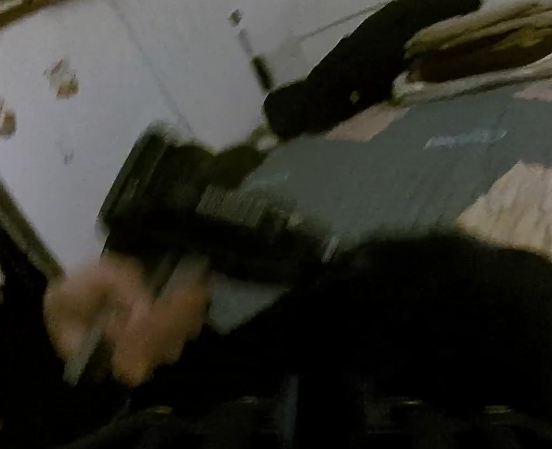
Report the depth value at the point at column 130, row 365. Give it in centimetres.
21cm.
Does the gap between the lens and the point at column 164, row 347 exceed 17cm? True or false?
True.
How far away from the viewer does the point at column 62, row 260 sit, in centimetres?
194cm.
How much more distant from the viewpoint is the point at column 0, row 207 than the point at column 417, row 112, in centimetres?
73cm.
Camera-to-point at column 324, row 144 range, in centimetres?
112cm.
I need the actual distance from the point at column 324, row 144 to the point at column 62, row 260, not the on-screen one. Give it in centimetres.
157cm.
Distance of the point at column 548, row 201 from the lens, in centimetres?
44cm.
